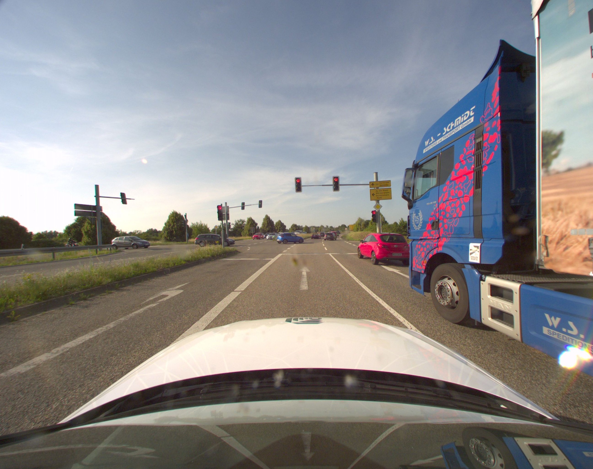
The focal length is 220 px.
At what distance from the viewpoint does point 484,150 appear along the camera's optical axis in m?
2.99

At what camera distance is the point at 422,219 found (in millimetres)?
4427

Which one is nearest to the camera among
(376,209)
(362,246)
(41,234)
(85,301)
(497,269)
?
(497,269)

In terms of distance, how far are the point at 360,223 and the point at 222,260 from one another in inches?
2555

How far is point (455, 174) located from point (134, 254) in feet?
70.6

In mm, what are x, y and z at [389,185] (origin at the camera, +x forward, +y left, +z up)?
(20637, -8275, 4375)

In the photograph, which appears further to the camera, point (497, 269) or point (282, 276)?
point (282, 276)

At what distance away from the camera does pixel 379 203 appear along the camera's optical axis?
69.6 ft

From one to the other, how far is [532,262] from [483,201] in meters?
1.02

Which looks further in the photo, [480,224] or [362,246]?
[362,246]

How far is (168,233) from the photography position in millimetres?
51437

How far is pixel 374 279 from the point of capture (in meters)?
7.17

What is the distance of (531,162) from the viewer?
7.52 feet

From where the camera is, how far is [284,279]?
7.34 metres

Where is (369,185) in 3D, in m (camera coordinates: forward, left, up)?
(21.18, -6.59, 4.46)

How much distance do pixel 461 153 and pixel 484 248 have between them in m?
1.49

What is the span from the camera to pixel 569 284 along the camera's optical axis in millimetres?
2240

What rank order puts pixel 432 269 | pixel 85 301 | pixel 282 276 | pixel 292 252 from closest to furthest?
pixel 432 269 → pixel 85 301 → pixel 282 276 → pixel 292 252

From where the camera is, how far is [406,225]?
5212mm

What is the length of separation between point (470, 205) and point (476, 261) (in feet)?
2.61

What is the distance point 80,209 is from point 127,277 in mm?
24515

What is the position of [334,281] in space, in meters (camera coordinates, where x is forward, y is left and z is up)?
(6.77, -1.04, -1.46)

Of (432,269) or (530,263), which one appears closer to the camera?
(530,263)
